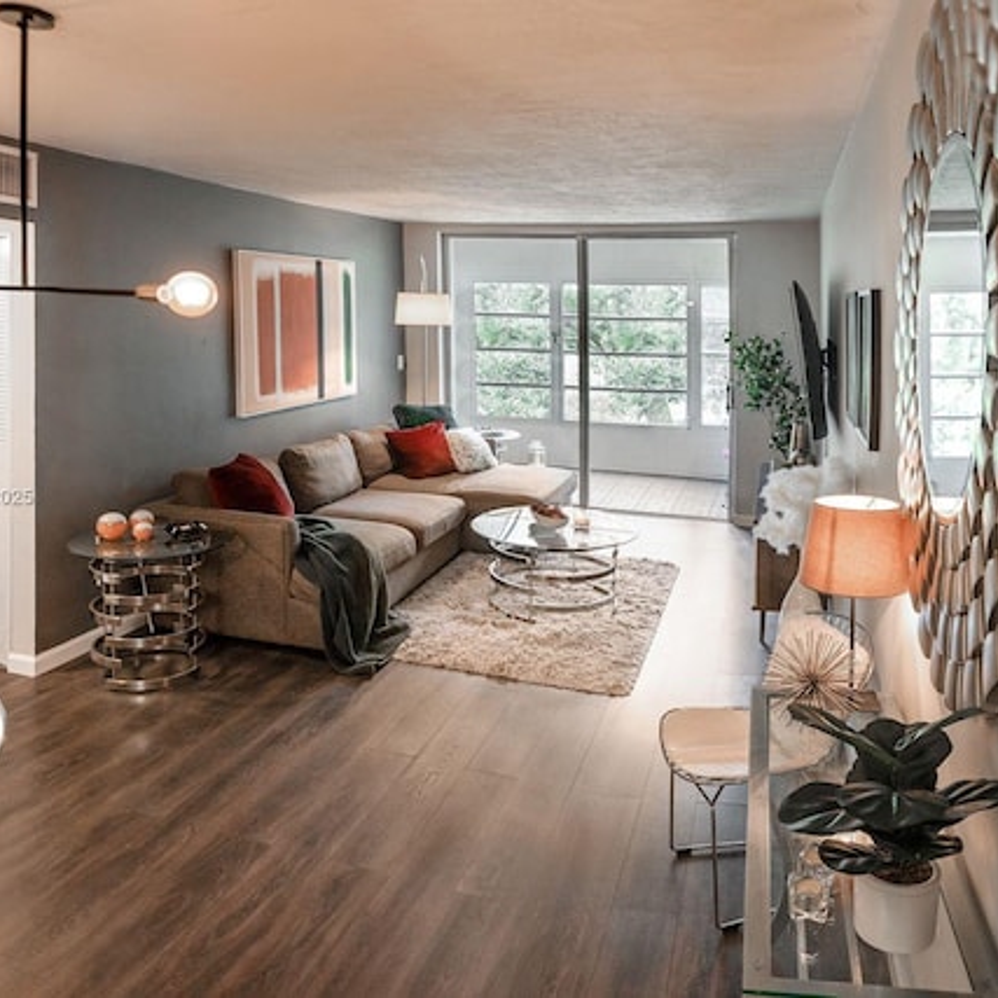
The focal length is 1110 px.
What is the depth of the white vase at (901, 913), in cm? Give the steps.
Opposite edges: (851, 913), (939, 913)
Actual span: about 12.3 cm
Apparent span = 939 - 851 = 88 px
Distance from the camera = focal length * actual span / apparent span = 1110 * 12.3 / 88 = 155.1 cm
